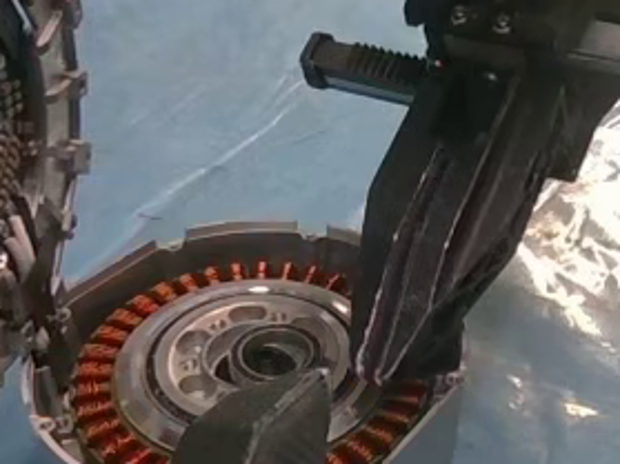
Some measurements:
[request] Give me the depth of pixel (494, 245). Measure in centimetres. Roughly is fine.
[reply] The depth is 18 centimetres.
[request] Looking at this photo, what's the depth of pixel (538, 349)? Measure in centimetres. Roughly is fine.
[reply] 23 centimetres.
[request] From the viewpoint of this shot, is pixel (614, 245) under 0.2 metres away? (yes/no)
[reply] No
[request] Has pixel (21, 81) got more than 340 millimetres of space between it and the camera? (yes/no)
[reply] No
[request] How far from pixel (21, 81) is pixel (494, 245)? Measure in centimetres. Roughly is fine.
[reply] About 10 centimetres apart.
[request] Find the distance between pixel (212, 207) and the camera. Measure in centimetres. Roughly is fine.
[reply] 30 centimetres, roughly.
